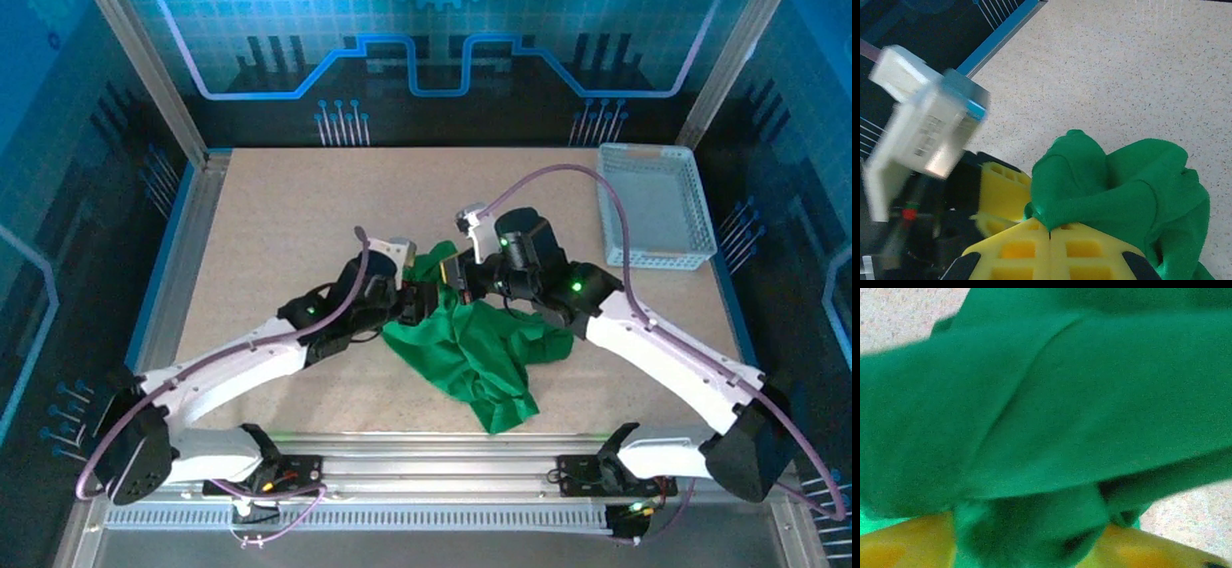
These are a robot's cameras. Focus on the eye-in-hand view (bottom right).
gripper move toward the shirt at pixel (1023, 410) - right 0.2 centimeters / up 4.5 centimeters / back 0.9 centimeters
